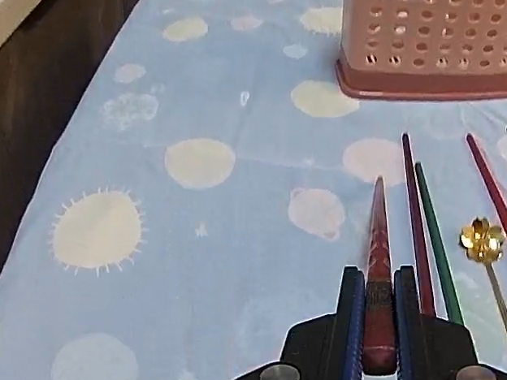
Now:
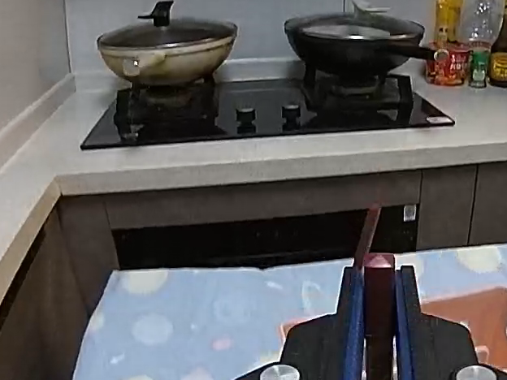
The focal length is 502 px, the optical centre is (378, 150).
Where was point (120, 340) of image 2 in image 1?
[172, 1]
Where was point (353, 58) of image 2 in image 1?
out of view
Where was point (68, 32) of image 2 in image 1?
out of view
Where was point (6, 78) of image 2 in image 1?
out of view
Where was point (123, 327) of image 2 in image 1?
out of view
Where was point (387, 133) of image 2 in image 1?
out of view
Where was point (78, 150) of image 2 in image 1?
out of view
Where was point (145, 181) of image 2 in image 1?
out of view
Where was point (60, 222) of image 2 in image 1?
out of view
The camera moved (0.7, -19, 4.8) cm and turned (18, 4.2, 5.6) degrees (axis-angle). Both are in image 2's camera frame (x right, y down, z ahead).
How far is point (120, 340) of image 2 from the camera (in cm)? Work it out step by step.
Match in image 1: (172, 1)
Lens distortion: too large to triangulate
Depth ~ 47.3 cm
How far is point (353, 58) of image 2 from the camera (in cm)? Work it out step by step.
Match in image 1: out of view, so can't triangulate
Depth ~ 104.5 cm
